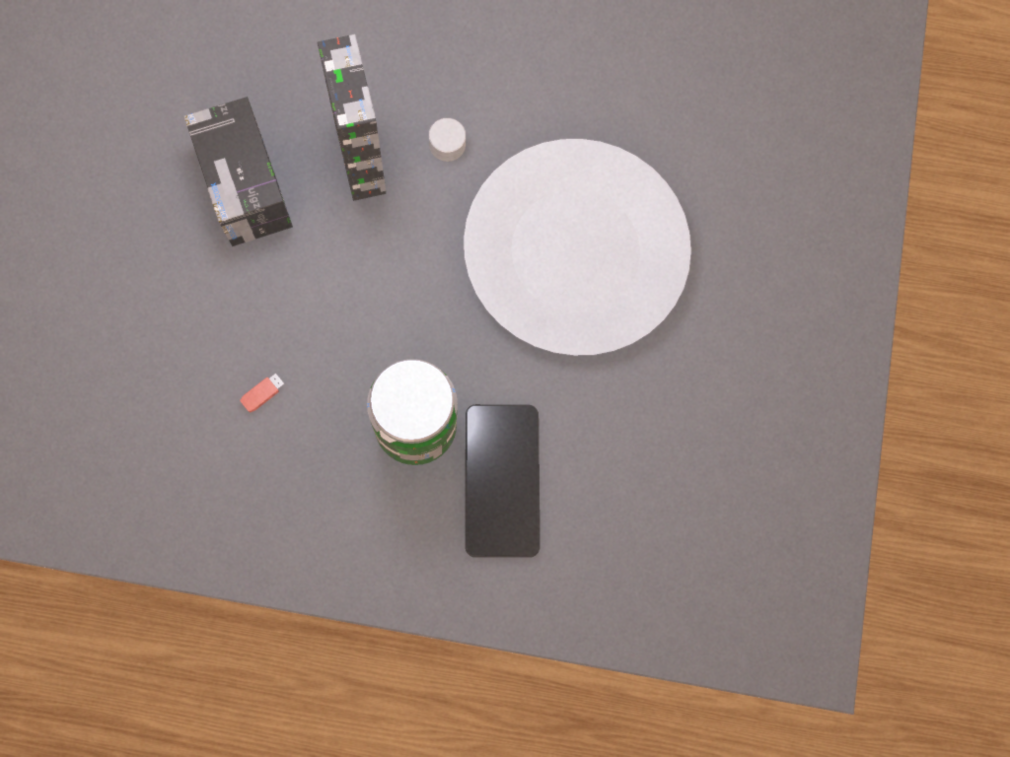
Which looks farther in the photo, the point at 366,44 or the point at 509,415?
the point at 366,44

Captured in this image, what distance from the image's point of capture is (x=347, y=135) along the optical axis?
112.1 centimetres

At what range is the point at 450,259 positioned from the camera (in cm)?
127.2

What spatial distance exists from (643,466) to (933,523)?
2.872 feet

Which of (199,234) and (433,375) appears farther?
(199,234)

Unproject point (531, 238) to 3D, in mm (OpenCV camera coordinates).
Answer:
(29, -153, 1278)

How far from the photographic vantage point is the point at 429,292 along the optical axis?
1.263 metres

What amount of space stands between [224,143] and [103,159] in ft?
0.544

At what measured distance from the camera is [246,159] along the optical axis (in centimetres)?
120.5

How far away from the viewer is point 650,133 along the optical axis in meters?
1.316

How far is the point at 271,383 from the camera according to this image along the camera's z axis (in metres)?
1.224

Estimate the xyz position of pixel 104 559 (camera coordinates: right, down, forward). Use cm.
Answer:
(-40.6, 18.3, 118.5)

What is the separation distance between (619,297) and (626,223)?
0.085 metres

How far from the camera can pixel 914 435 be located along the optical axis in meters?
1.930

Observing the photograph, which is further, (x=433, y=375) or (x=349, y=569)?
(x=349, y=569)

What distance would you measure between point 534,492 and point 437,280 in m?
0.253

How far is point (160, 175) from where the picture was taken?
127.8cm

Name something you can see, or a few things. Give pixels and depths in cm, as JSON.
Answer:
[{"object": "box", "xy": [353, 115], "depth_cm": 110.5}, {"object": "plug", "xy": [261, 393], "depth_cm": 122.1}]
